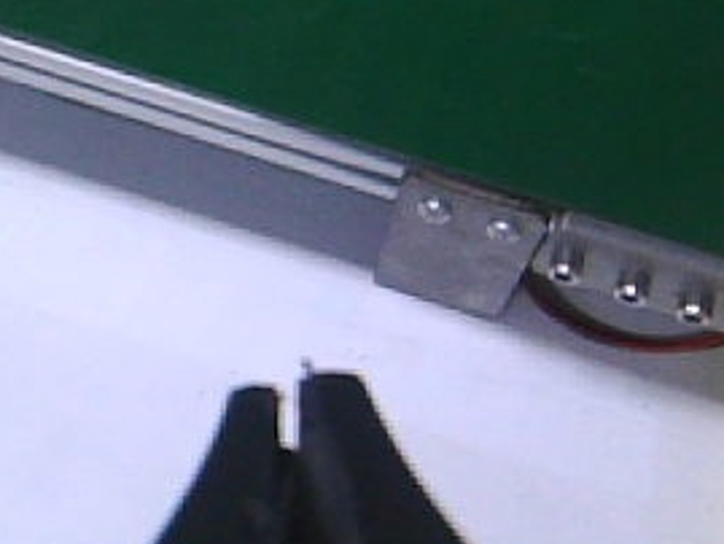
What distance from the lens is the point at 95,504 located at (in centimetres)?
32.6

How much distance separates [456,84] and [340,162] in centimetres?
3.1

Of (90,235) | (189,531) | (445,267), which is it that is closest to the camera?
(189,531)

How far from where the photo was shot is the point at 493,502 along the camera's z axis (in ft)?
1.103

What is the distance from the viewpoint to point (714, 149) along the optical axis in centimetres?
29.7

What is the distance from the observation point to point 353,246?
35.6 cm

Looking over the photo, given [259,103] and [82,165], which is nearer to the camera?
[259,103]

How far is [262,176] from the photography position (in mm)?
360

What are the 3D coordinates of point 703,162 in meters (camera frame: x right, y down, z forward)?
(0.075, -0.024, 0.295)

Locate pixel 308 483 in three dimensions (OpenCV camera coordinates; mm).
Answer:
(-4, 15, 95)

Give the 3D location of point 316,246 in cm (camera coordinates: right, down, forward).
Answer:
(-1.2, -0.7, 35.5)

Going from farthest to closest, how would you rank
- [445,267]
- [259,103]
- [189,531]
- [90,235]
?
[90,235], [445,267], [259,103], [189,531]

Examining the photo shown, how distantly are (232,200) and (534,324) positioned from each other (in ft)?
0.282

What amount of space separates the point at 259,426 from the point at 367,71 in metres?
0.199

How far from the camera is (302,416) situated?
0.107 meters

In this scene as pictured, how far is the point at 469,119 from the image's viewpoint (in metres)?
0.293

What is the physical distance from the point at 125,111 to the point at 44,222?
0.203 feet

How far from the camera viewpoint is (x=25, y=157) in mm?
354

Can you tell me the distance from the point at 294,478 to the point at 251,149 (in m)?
0.209

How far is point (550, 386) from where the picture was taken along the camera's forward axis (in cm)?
34.8

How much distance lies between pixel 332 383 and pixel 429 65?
19.2 cm

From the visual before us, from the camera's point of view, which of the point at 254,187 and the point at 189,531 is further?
the point at 254,187

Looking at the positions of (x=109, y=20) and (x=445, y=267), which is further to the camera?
(x=445, y=267)
